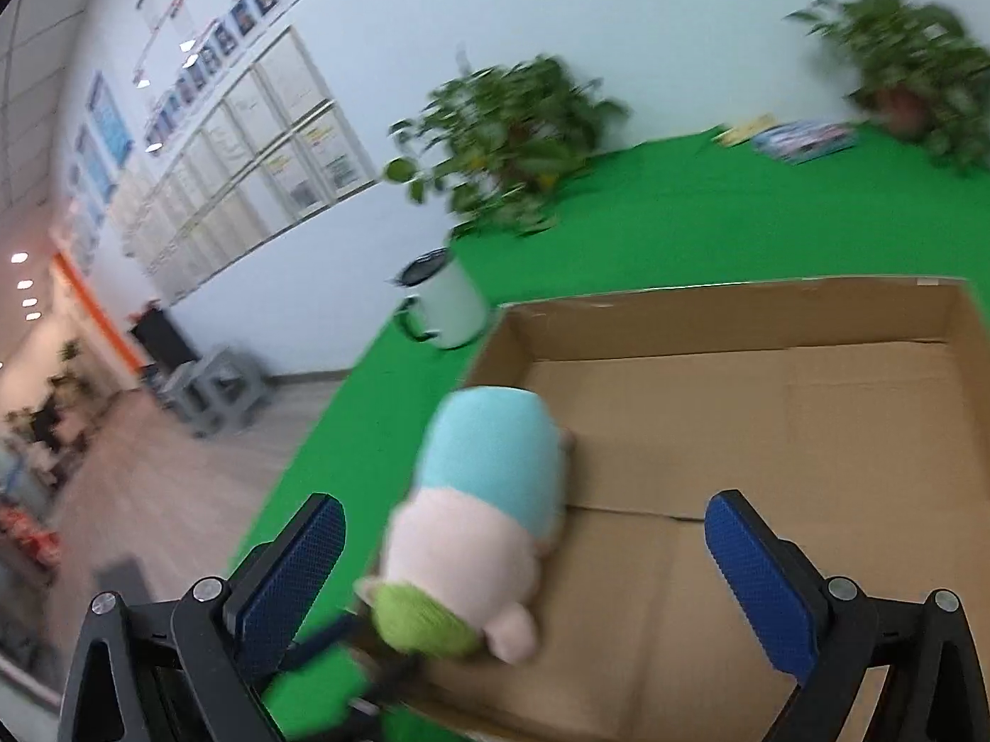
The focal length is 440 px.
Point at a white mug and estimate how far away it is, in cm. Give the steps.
Location: (453, 313)
Opposite edges: (408, 265), (464, 344)
Apparent size = sqrt((464 - 408)^2 + (344 - 265)^2) = 97 px
Real size: about 10.9 cm
Distance from the camera = focal length * real size / apparent size = 440 * 10.9 / 97 = 49.4 cm
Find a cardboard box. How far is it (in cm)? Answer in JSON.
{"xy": [859, 406], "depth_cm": 23.3}
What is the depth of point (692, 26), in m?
0.695
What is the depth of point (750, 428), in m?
0.270
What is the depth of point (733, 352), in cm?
31.9
